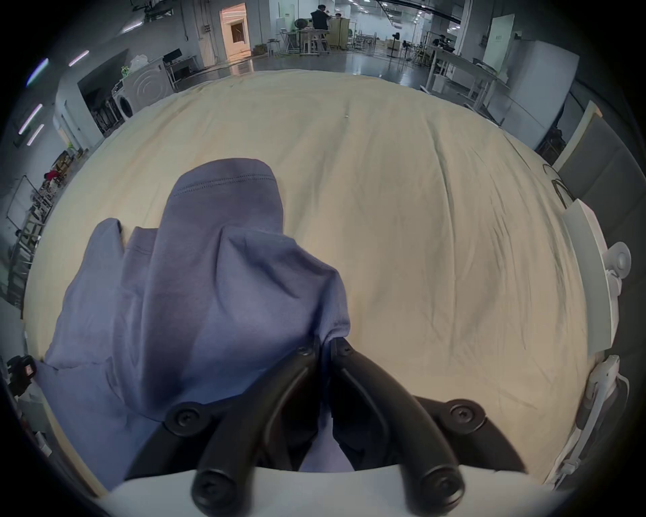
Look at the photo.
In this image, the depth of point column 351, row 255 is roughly 12.3 cm.
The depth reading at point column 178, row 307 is 10.3 cm.
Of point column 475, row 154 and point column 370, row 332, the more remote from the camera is point column 475, row 154.
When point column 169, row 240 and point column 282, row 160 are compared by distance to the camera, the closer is point column 169, row 240.
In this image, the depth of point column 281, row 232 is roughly 12.9 cm.
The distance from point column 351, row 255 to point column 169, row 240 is 13.6 cm.
